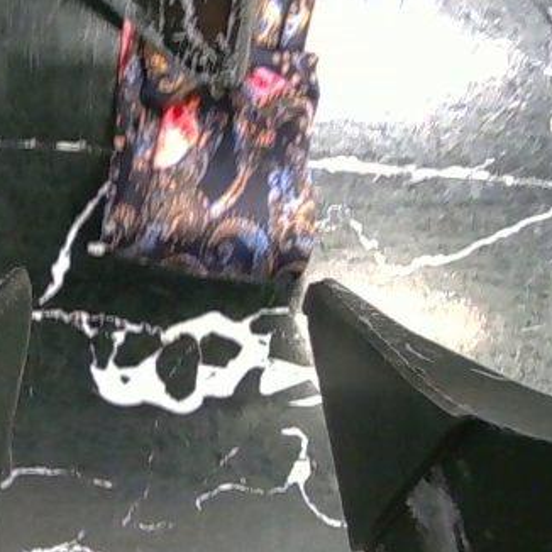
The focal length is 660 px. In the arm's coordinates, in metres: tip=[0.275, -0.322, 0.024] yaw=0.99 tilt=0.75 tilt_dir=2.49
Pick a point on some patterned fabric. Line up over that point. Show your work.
Patterned fabric: at (210, 198)
Going straight down, the gripper lands at: (171, 283)
Offset right in the picture ≈ 0.006 m
Offset up in the picture ≈ 0.023 m
Picture right, in the arm's axes = (cos(yaw), sin(yaw)) = (cos(0.99), sin(0.99)) = (0.549, 0.836)
Picture up, in the arm's axes = (-sin(yaw), cos(yaw)) = (-0.836, 0.549)
Move = offset right · picture right + offset up · picture up = 0.006 · (0.549, 0.836) + 0.023 · (-0.836, 0.549) = (-0.016, 0.018) m
Target = tip + move = (0.275, -0.322) + (-0.016, 0.018) = (0.259, -0.304) m
Distance to move = √((-0.016)² + 0.018²) = 0.024 m
Lined up before the move (within 0.02 m)? 0.024 ≥ 0.02, so no
